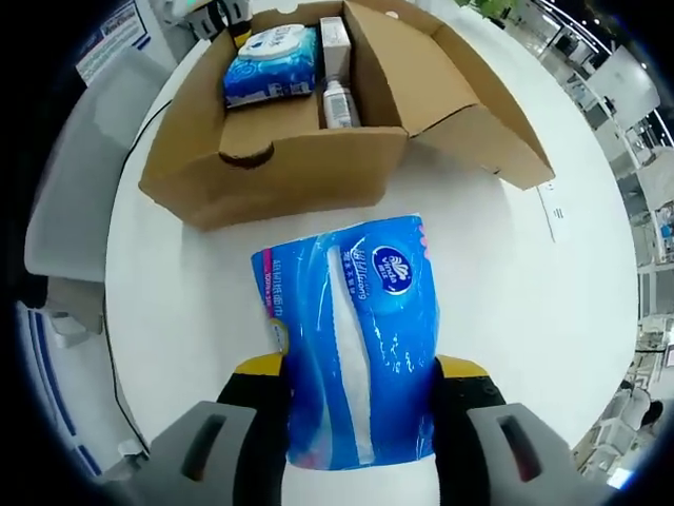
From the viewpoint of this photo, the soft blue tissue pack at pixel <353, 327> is 3.3 inches away.
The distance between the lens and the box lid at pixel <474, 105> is 2.3 inches.
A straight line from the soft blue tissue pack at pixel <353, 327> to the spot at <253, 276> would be 4.3 inches long.
